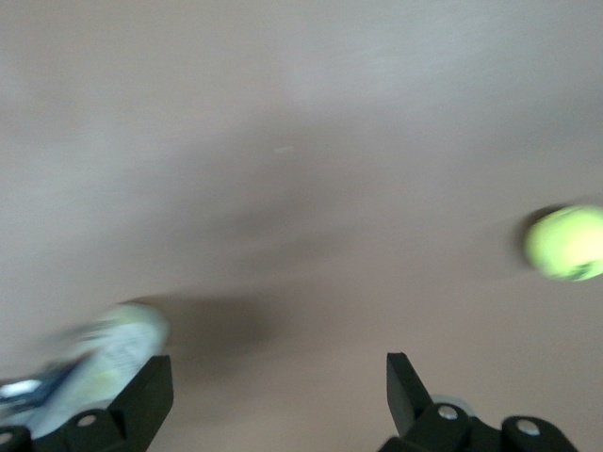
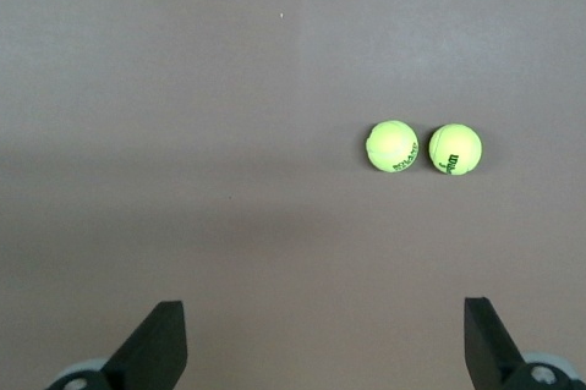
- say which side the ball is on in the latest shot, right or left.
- Right.
